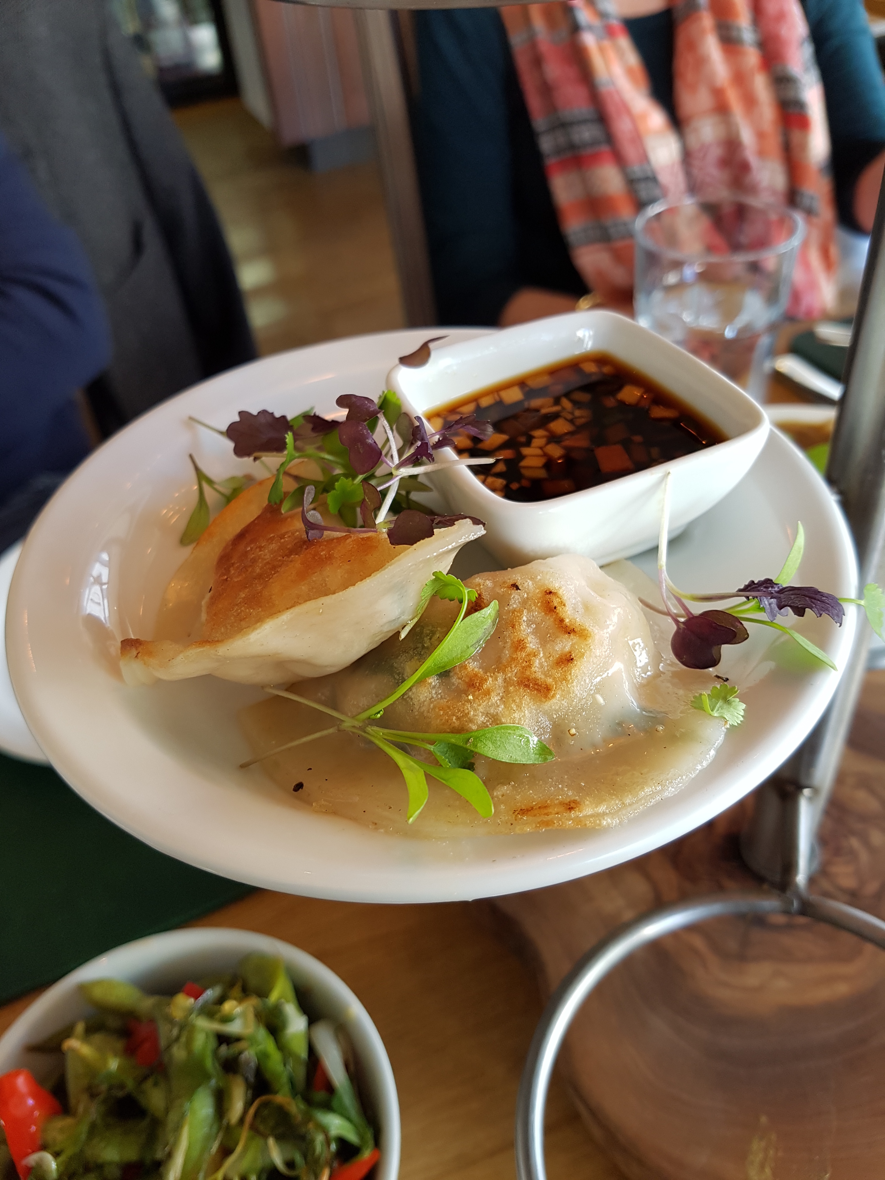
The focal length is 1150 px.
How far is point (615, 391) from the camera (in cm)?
27.9
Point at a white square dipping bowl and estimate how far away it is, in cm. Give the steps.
Pixel: (617, 498)
Edges: (390, 388), (752, 463)
Size in the image = sqrt((752 - 390)^2 + (463 - 388)^2) = 370 px
Physical size ≈ 8.2 cm
Distance = focal length * physical size / size in the image = 1150 * 8.2 / 370 = 25.5 cm
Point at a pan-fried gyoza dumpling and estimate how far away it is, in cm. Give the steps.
Pixel: (510, 680)
Edges: (255, 751), (708, 680)
Size in the image = sqrt((708 - 255)^2 + (751 - 680)^2) = 459 px
Physical size ≈ 8.9 cm
Distance = focal length * physical size / size in the image = 1150 * 8.9 / 459 = 22.3 cm
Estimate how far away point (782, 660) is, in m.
0.222
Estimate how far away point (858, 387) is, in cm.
22.5
